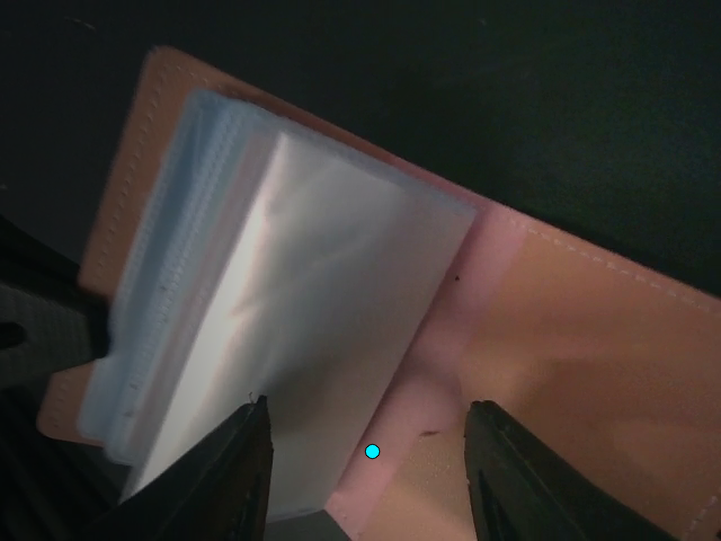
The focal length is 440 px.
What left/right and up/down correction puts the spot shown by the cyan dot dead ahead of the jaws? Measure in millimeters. 1 mm to the right and 28 mm down in the gripper's frame.
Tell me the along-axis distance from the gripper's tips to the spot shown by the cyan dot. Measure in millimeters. Approx. 18 mm.
